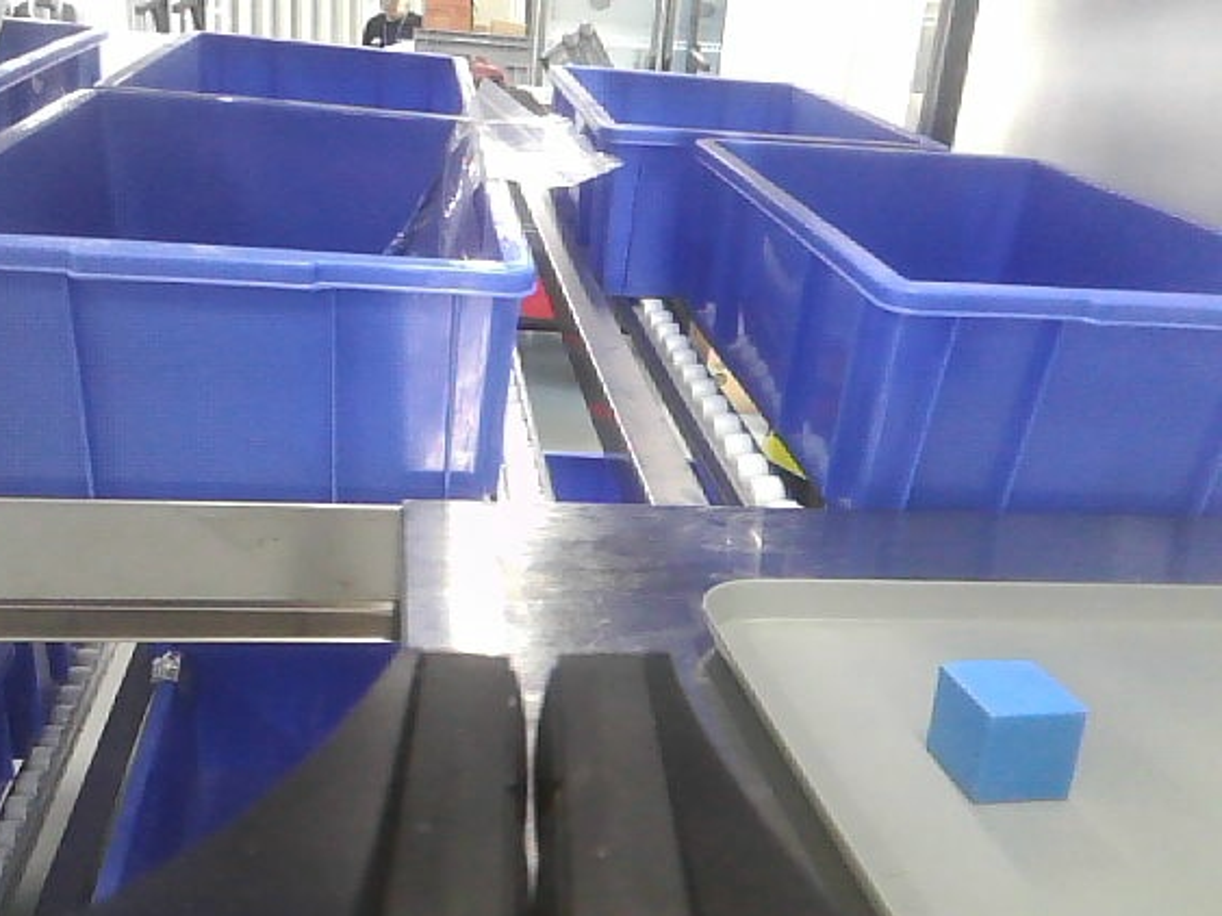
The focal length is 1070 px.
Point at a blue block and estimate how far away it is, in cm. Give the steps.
Location: (1008, 726)
Opposite edges: (1007, 660), (1007, 799)
Size in the image = 799 - 660 = 139 px
Real size ≈ 4.8 cm
Depth = focal length * real size / size in the image = 1070 * 4.8 / 139 = 36.9 cm
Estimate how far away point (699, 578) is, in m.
0.534
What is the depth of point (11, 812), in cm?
115.7
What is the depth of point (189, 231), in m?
0.972
